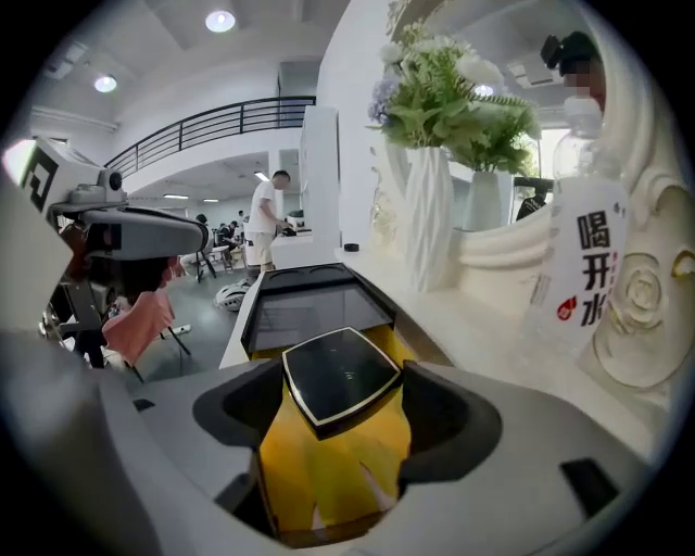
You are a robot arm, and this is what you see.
| the spot at pixel <248, 177> camera distance (cm) | 350.2 |
| est. distance the spot at pixel <383, 287> to the spot at pixel <225, 220> (cm) | 504.3 |
| the spot at pixel <380, 150> observed depth (cm) | 36.6 |
| farther of the spot at pixel <383, 287> and the spot at pixel <302, 254> | spot at pixel <302, 254> |
| the spot at pixel <225, 220> z distance from camera (cm) | 375.3 |
